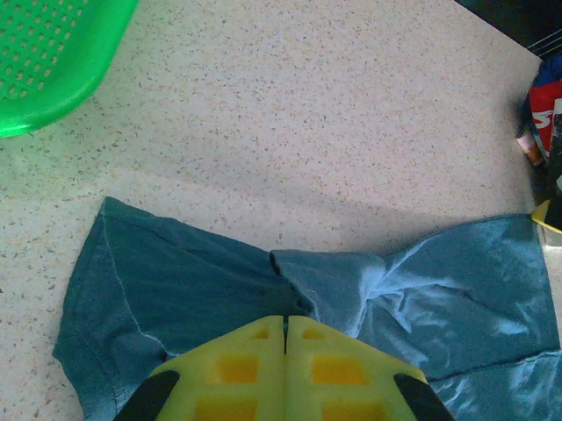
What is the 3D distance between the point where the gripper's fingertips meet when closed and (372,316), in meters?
0.294

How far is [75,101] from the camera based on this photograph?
7.12 inches

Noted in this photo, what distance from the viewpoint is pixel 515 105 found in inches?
21.84

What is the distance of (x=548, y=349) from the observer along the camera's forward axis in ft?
1.607

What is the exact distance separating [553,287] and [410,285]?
324 millimetres

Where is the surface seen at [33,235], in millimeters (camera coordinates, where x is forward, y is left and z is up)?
(238, 174, -18)

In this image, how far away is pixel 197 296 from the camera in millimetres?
272

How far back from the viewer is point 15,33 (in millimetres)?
247

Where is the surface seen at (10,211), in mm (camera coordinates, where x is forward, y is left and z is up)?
(234, 187, -1)

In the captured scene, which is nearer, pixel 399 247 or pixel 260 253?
pixel 260 253

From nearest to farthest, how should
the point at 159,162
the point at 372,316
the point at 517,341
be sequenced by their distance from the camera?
the point at 159,162 < the point at 372,316 < the point at 517,341

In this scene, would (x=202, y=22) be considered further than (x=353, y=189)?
No

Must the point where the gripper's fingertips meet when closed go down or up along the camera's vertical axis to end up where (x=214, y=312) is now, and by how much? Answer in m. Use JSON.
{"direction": "down", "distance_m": 0.048}

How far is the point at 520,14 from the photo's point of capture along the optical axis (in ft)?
1.741

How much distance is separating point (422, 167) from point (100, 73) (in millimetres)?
371

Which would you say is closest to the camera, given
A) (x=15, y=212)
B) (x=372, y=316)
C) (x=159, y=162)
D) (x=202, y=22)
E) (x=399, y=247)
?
(x=15, y=212)

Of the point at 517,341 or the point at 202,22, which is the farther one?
the point at 517,341

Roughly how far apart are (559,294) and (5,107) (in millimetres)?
711

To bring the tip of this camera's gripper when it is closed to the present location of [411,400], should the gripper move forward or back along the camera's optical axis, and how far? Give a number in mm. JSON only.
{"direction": "back", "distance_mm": 36}

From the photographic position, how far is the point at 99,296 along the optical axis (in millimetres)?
246

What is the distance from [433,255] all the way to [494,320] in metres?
0.139

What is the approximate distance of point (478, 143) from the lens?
49.3 centimetres

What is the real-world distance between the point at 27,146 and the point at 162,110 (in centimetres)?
10.3

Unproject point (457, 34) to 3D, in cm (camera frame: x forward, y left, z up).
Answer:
(50.7, -26.6, 26.4)

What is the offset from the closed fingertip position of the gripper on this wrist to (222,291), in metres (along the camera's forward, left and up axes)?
(0.186, 0.049, -0.033)

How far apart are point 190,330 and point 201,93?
204mm

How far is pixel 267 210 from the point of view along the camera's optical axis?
32.3 cm
